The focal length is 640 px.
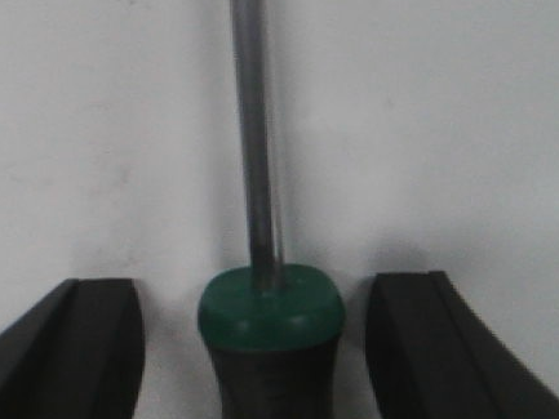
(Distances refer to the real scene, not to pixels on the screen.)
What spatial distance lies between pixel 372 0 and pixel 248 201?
44 mm

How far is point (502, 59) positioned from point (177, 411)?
97mm

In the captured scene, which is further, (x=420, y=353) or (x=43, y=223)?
(x=43, y=223)

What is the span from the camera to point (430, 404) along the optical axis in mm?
83

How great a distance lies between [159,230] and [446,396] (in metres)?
0.066

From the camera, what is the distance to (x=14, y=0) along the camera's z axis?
0.371 feet

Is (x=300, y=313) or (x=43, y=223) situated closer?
(x=300, y=313)

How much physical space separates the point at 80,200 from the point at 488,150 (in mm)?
81

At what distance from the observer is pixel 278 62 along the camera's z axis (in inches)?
4.65

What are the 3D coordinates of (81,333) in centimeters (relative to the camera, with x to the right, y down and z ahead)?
(-3.1, 1.9, 9.9)

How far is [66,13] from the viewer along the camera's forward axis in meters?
0.114

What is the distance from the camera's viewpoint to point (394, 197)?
0.127 metres

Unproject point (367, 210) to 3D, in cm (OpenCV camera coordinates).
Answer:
(1.7, 0.0, 12.8)

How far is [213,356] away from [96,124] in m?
0.049

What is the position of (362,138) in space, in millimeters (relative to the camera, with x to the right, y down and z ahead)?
(16, -14, 123)

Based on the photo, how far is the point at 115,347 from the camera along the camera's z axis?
0.099 metres

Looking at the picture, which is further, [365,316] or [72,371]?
[365,316]

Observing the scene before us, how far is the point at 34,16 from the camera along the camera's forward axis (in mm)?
114

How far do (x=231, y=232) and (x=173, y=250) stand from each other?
12 mm

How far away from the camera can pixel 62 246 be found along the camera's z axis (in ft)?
0.420

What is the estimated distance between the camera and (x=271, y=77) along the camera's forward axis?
0.119 m
